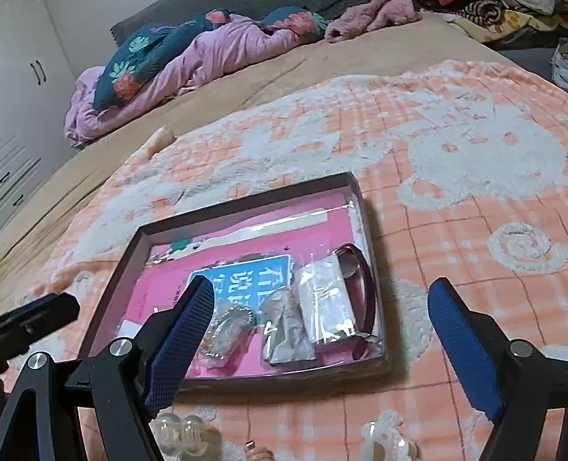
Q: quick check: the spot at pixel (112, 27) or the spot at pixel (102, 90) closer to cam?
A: The spot at pixel (102, 90)
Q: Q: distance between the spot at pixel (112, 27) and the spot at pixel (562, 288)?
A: 279.5 cm
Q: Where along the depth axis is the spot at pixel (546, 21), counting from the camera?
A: 87.6 cm
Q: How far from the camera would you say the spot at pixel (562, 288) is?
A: 18.3 cm
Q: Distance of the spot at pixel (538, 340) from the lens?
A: 16.9 cm
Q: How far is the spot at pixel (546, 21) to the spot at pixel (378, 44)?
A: 93.5 cm
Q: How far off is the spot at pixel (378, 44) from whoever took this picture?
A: 92.9 cm
